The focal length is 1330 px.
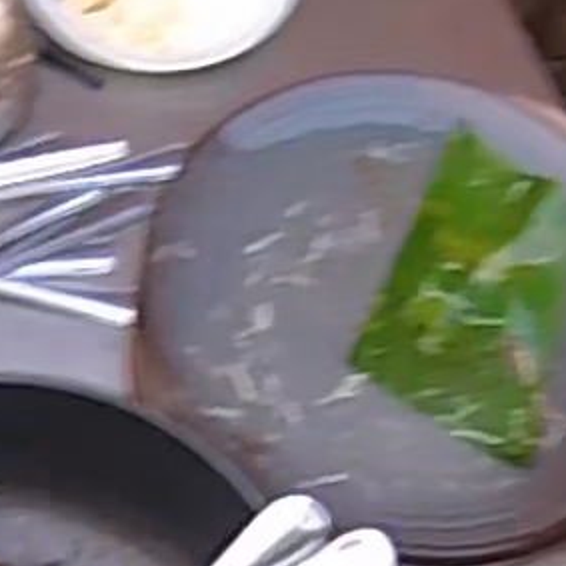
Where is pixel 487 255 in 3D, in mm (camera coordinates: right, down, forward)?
(87, -13, 591)

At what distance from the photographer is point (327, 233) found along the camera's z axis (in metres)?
0.593

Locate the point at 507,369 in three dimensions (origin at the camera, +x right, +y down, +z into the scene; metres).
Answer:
(0.092, 0.035, 0.572)

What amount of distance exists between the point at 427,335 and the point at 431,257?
3.6cm

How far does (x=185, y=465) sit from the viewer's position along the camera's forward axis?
0.511 metres

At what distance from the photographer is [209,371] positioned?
554mm

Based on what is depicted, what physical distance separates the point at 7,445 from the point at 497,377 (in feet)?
0.674

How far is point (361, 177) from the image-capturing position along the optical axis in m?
0.602

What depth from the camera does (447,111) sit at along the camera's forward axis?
0.615 meters

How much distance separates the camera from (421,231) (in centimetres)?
60.0

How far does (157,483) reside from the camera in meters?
0.513

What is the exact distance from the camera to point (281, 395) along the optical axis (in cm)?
55.6

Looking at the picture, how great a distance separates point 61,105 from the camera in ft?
2.186

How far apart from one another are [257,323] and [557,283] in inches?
5.19

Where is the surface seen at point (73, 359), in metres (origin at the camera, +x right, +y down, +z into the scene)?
(-0.095, 0.035, 0.597)
